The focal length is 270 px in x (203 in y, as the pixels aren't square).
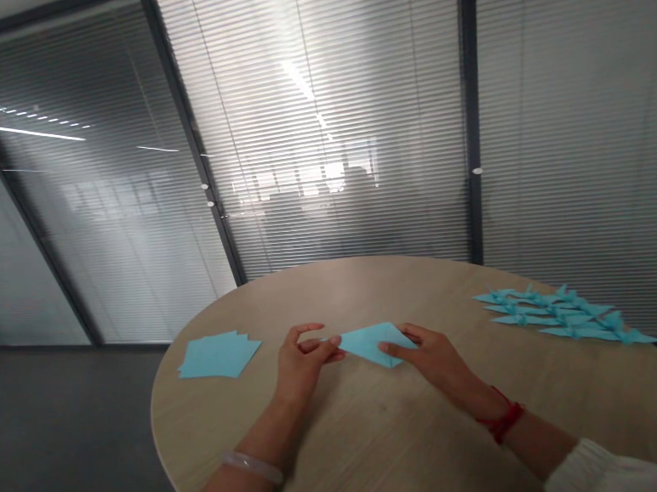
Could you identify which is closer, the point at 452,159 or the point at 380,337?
the point at 380,337

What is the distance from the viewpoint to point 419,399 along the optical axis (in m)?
0.409

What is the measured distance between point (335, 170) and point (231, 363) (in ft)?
3.116

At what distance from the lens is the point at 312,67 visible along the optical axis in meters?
0.955

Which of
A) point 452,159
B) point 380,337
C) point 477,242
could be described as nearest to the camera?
point 380,337

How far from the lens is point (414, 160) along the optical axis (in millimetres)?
1114

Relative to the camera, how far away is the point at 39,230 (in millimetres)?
1473

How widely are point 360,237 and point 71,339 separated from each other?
2272 millimetres

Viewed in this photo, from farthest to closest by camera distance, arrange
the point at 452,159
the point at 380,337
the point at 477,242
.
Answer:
the point at 477,242, the point at 452,159, the point at 380,337

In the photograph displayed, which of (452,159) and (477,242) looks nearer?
(452,159)

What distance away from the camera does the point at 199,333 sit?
626mm

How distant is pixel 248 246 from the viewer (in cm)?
135.4

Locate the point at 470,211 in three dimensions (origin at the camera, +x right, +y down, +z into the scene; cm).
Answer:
(58.5, -19.7, 118.0)

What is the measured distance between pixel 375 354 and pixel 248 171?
1075 millimetres

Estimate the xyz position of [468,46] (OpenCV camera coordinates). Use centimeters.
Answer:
(45.6, -86.8, 86.3)

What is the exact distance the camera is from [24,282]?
182.8 centimetres

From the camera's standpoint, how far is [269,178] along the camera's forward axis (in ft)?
3.698

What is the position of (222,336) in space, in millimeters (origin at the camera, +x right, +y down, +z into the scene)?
(-233, 260, 596)

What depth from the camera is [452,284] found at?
71.8 centimetres

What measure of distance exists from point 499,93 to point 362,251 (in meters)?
0.968

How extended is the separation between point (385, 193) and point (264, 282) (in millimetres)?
705

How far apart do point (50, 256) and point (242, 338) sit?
1797 mm
